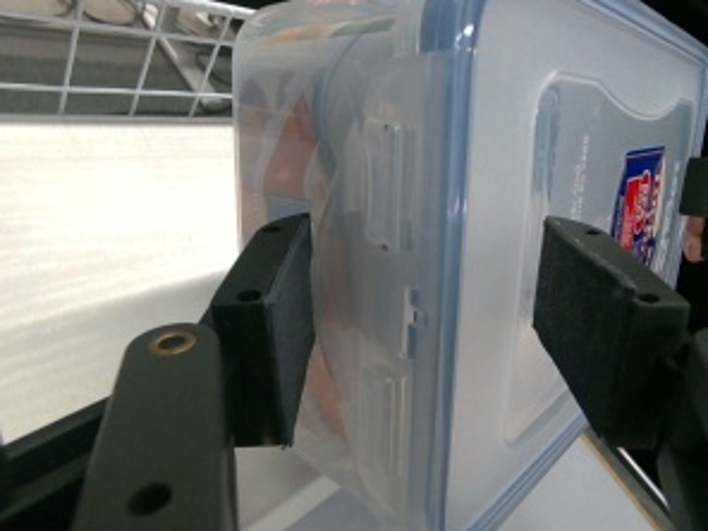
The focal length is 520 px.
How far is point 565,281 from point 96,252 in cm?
35.5

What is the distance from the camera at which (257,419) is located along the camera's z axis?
86 mm

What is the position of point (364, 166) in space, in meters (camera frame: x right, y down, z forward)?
(0.003, -0.022, 0.113)

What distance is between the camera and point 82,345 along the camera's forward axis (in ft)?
1.087

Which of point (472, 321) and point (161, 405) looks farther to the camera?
point (472, 321)

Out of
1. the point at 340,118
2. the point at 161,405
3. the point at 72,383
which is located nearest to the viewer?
the point at 161,405

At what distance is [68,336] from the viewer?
33.2 centimetres

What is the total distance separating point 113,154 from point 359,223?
0.391m

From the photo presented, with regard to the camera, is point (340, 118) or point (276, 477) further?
point (276, 477)

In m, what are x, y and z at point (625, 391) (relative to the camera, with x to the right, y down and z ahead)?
(0.043, 0.020, 0.079)

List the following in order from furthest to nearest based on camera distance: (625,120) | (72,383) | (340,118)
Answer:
(72,383)
(625,120)
(340,118)

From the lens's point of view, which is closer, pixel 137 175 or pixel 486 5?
pixel 486 5

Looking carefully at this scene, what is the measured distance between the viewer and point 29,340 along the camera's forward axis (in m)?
0.322

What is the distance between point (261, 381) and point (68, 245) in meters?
0.341

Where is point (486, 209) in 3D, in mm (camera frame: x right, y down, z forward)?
(29, -12, 112)

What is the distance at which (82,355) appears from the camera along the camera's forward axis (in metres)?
0.327

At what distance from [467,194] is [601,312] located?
0.034 meters

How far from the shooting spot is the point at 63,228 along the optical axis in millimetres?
377

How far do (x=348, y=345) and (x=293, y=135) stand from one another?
58 mm

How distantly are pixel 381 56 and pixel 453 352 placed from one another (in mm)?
64

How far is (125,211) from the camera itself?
410mm

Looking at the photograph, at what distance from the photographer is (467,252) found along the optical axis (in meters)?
0.108

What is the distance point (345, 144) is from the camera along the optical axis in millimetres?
119
